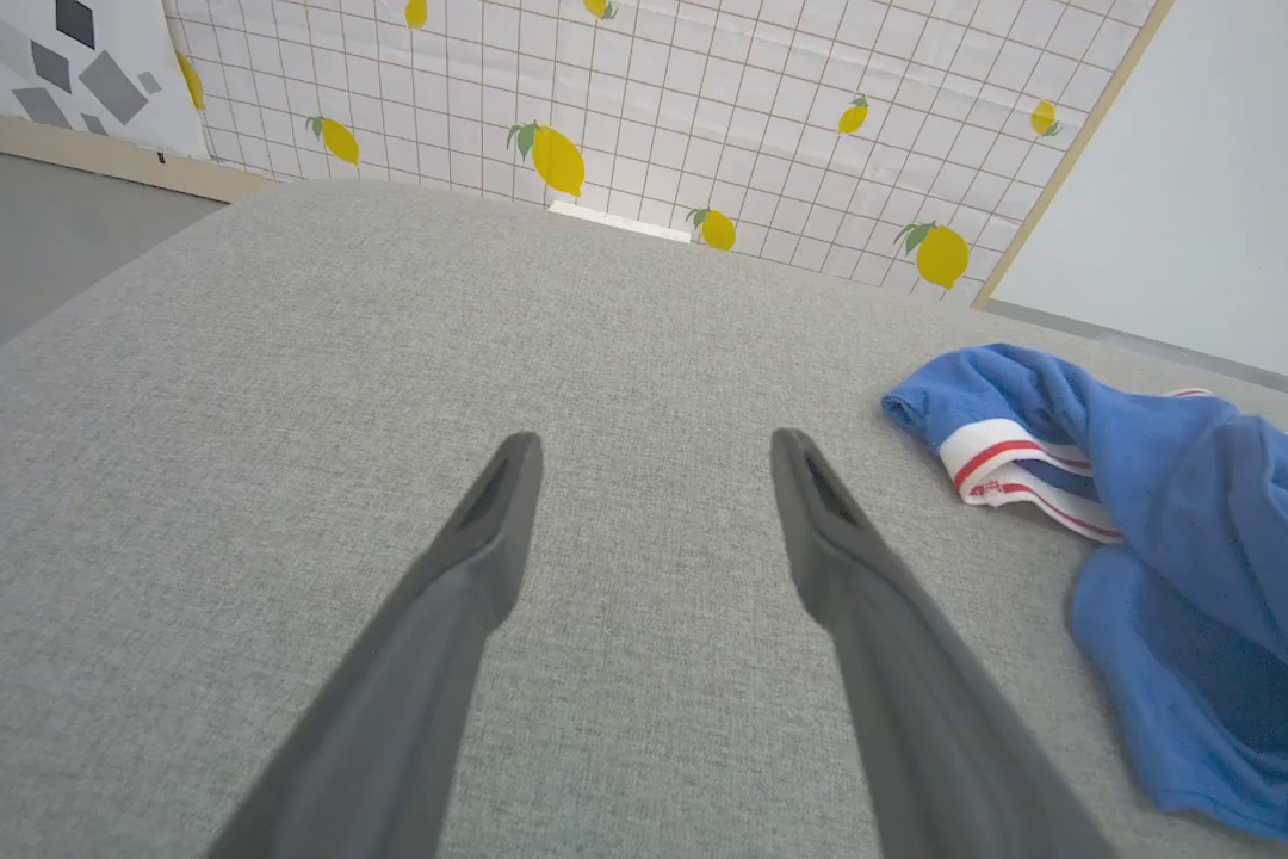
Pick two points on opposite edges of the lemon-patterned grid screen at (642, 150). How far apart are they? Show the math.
Physical span ≈ 127.9 cm
Edge pixels: (206, 150), (1075, 150)
Apparent span = 1075 - 206 = 869 px
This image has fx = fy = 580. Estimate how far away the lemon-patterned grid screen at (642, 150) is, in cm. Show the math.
Depth = focal length × physical span / apparent span = 580 × 127.9 / 869 = 85.4 cm
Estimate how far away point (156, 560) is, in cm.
16.8
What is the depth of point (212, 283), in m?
0.273
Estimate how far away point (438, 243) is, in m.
0.328
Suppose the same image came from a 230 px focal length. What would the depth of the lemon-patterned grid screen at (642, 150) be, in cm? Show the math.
Depth = focal length × physical span / apparent span = 230 × 127.9 / 869 = 33.9 cm
